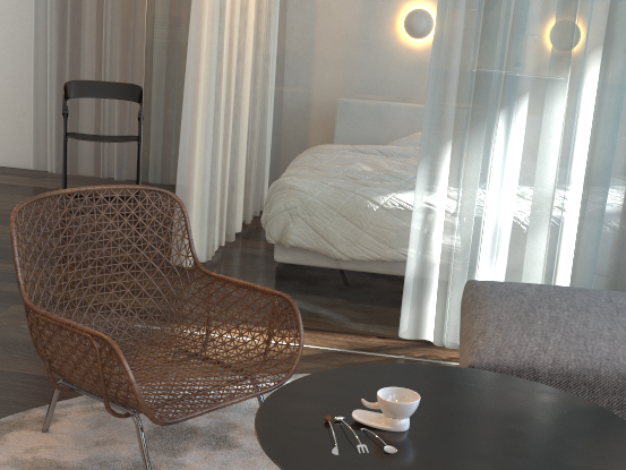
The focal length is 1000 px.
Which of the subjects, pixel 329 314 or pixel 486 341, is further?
pixel 329 314

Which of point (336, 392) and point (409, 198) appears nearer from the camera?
point (336, 392)

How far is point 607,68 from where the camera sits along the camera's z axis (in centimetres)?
363

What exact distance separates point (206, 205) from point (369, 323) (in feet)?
2.61

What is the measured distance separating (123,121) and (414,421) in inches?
205

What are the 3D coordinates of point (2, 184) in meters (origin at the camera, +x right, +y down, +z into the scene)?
(-2.13, -0.35, 6.89)

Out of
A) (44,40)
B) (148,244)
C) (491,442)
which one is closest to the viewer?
(491,442)

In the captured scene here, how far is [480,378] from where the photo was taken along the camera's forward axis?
2.42 meters

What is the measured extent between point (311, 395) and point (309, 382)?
84 mm

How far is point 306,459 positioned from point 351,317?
207cm

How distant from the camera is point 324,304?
3967mm

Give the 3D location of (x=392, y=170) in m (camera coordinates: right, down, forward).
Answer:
(0.30, -0.24, 3.82)

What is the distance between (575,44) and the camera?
3.63 m

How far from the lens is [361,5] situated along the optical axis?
12.2ft

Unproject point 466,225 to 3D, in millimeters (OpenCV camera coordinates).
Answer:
(587, -34, 3820)

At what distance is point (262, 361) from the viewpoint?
3.10 m

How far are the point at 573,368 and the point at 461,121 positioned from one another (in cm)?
130

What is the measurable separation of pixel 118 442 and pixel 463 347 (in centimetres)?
107

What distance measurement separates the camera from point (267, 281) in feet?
13.1

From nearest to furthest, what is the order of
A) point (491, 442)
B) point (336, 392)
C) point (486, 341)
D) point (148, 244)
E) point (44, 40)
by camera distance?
point (491, 442), point (336, 392), point (486, 341), point (148, 244), point (44, 40)

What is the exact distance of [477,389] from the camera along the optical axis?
235 cm

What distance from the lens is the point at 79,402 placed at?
326 cm

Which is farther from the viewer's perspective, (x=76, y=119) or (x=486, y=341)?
(x=76, y=119)
